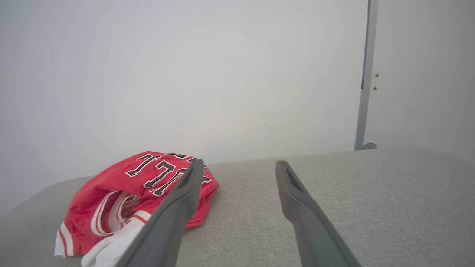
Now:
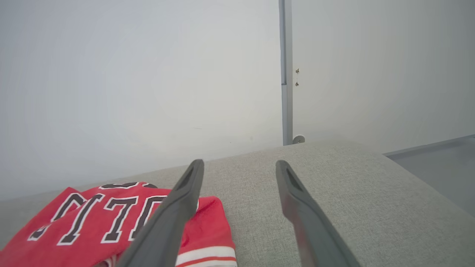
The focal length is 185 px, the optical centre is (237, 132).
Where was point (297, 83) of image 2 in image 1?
[375, 88]
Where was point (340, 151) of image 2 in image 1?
[429, 160]
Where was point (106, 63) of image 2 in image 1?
[202, 64]
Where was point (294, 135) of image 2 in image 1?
[365, 141]
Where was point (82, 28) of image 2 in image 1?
[188, 35]
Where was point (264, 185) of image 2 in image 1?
[350, 183]
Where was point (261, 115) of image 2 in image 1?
[334, 118]
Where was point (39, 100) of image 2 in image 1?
[147, 92]
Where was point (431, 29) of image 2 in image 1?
out of view
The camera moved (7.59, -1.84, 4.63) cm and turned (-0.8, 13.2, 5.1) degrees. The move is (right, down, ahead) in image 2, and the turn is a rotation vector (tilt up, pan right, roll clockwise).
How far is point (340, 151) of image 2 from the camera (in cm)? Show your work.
Match in image 1: (429, 160)
Lens distortion: too large to triangulate
Depth ≈ 36.0 cm
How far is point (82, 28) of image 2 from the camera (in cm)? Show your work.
Match in image 1: (188, 35)
Lens distortion: too large to triangulate
Depth ≈ 36.9 cm
